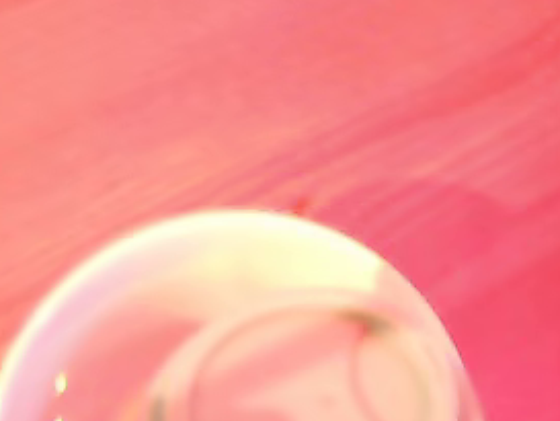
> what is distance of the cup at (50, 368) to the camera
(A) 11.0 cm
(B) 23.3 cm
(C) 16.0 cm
(C) 16.0 cm
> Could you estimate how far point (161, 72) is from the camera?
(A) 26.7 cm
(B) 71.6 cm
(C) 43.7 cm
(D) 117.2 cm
(A) 26.7 cm
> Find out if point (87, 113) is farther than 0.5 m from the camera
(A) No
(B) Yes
(A) No
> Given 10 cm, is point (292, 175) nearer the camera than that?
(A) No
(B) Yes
(A) No
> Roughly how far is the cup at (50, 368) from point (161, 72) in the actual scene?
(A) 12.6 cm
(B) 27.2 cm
(A) 12.6 cm
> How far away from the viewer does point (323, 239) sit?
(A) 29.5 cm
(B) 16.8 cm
(B) 16.8 cm
